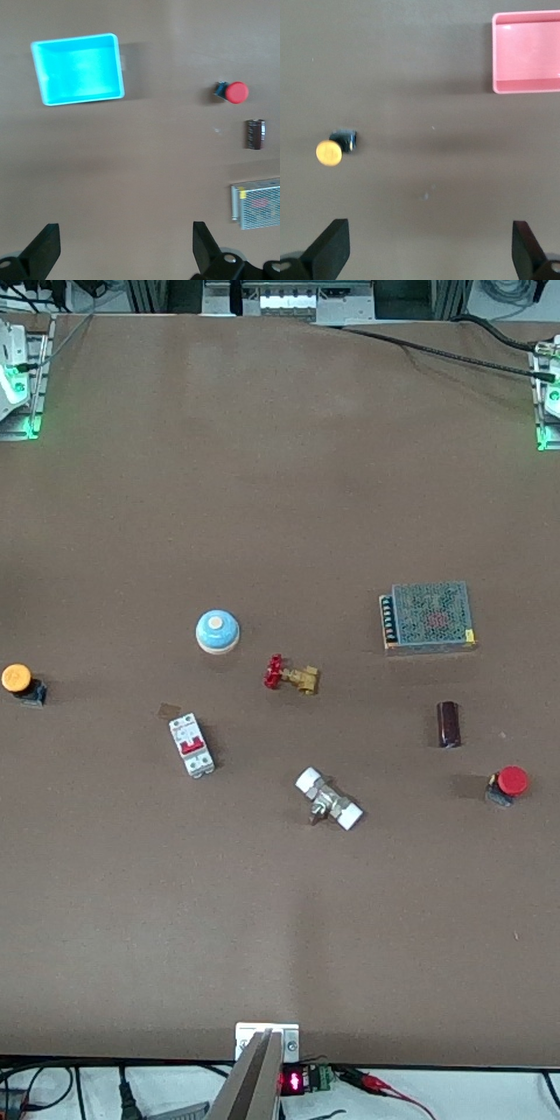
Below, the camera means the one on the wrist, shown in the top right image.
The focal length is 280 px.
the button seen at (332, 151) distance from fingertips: 309 millimeters.
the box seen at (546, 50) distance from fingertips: 378 millimeters.
